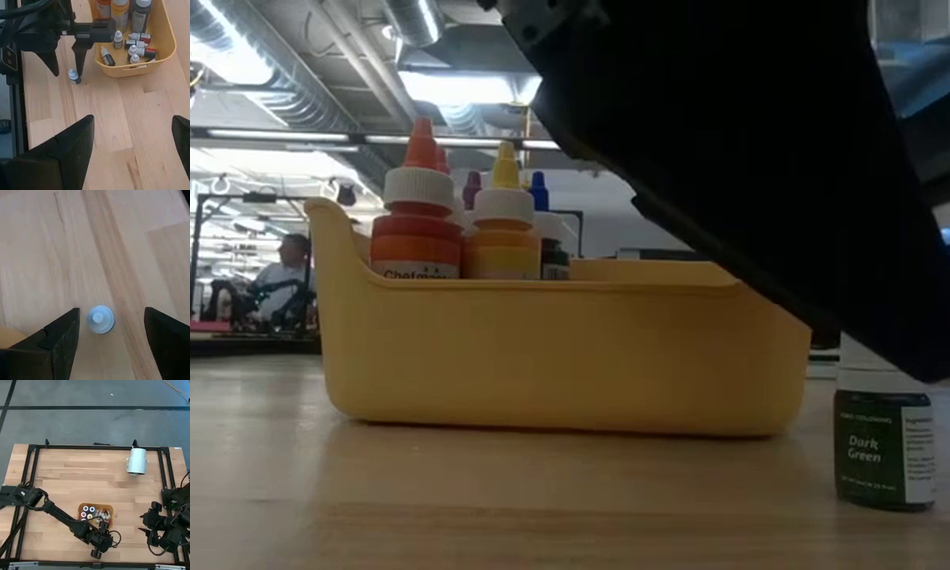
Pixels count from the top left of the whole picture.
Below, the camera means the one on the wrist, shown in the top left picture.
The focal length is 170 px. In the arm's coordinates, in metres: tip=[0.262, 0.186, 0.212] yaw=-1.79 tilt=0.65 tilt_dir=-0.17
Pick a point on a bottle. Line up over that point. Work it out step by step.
Bottle: at (75, 77)
Spot straight below the gripper: (130, 139)
Offset right in the image ≈ -0.106 m
Offset up in the image ≈ 0.111 m
Image right, in the arm's axes = (cos(yaw), sin(yaw)) = (cos(-1.79), sin(-1.79)) = (-0.217, -0.976)
Image up, in the arm's axes = (-sin(yaw), cos(yaw)) = (0.976, -0.217)
Move = offset right · image right + offset up · image up = -0.106 · (-0.217, -0.976) + 0.111 · (0.976, -0.217) = (0.131, 0.079) m
Target = tip + move = (0.262, 0.186) + (0.131, 0.079) = (0.393, 0.265) m
Length of the move = √(0.131² + 0.079²) = 0.153 m
Already lined up (within 0.02 m)? 0.153 ≥ 0.02, so no
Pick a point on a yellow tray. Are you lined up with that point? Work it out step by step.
Yellow tray: at (163, 50)
Spot straight below the gripper: (130, 139)
Offset right in the image ≈ 0.066 m
Offset up in the image ≈ 0.169 m
Image right, in the arm's axes = (cos(yaw), sin(yaw)) = (cos(-1.79), sin(-1.79)) = (-0.217, -0.976)
Image up, in the arm's axes = (-sin(yaw), cos(yaw)) = (0.976, -0.217)
Move = offset right · image right + offset up · image up = 0.066 · (-0.217, -0.976) + 0.169 · (0.976, -0.217) = (0.151, -0.101) m
Target = tip + move = (0.262, 0.186) + (0.151, -0.101) = (0.413, 0.085) m
Length of the move = √(0.151² + (-0.101)²) = 0.182 m
Lined up (within 0.02 m)? 0.182 ≥ 0.02, so no
